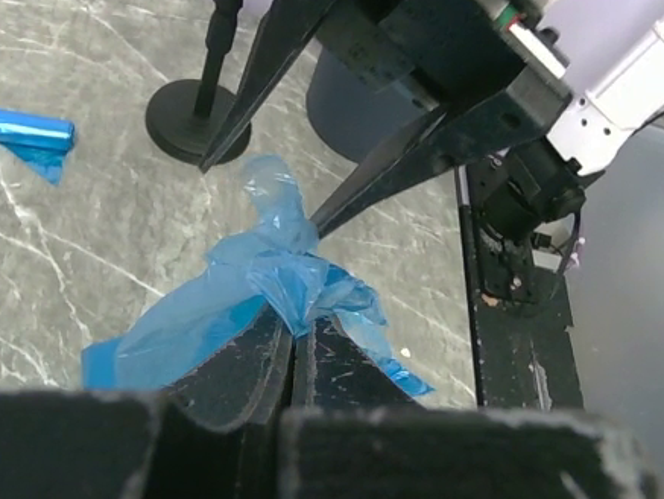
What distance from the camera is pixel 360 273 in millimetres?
598

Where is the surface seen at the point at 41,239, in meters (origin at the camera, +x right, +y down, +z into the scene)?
(-0.247, -0.008, 0.501)

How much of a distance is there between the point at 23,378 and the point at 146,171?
0.22 m

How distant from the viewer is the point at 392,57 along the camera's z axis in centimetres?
23.0

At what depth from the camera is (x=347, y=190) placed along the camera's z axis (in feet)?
0.80

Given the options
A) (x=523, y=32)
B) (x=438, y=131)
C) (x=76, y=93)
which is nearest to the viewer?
(x=523, y=32)

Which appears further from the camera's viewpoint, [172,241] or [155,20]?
[155,20]

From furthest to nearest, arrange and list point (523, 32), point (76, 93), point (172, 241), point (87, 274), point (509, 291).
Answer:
point (509, 291), point (76, 93), point (172, 241), point (87, 274), point (523, 32)

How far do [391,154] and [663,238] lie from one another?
70.7 centimetres

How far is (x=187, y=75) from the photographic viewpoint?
65.6 cm

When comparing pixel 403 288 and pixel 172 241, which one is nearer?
pixel 172 241

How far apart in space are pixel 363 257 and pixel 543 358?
21.2 centimetres

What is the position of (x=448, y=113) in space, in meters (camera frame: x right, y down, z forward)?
(0.041, -0.048, 0.207)

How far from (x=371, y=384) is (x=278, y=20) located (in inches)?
5.94

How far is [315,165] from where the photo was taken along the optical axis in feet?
2.14

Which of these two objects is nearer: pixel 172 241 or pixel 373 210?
pixel 172 241

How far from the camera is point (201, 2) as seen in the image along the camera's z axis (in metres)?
0.73

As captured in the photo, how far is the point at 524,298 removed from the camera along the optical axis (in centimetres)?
64.5

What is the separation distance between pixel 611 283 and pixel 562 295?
0.09m

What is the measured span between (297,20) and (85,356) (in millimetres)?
356

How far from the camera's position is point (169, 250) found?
0.54m

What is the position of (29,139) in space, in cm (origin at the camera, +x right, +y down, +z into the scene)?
(-27.4, -10.0, 53.0)

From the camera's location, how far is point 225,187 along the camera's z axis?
0.59 meters
